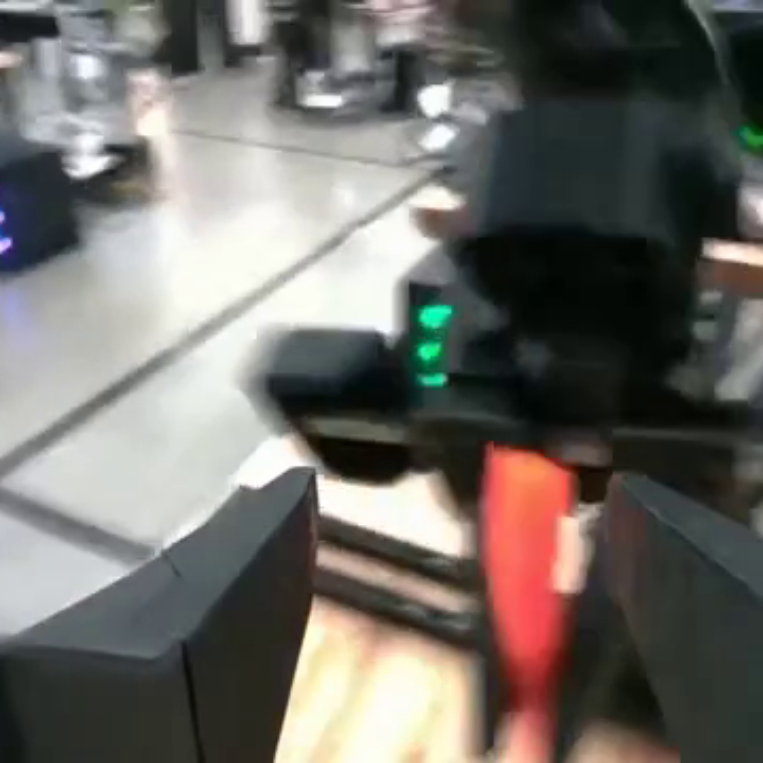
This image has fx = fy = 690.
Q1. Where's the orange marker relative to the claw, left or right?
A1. right

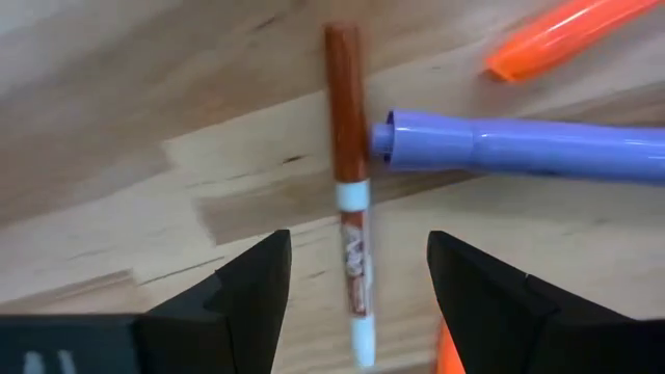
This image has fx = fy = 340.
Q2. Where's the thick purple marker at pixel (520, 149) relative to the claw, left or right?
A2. right

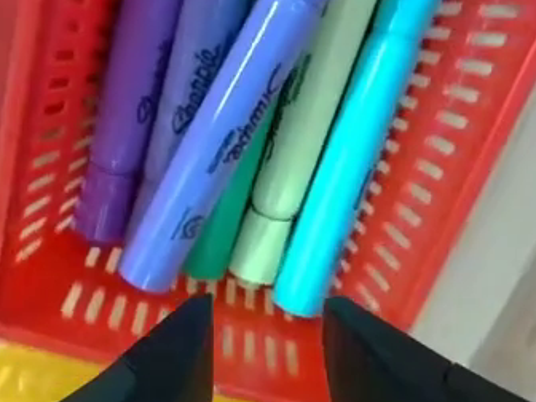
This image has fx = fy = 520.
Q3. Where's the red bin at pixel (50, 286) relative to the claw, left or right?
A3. left

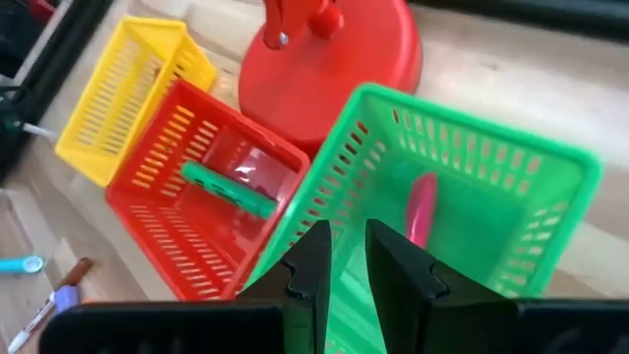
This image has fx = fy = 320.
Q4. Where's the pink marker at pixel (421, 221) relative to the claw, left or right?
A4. right

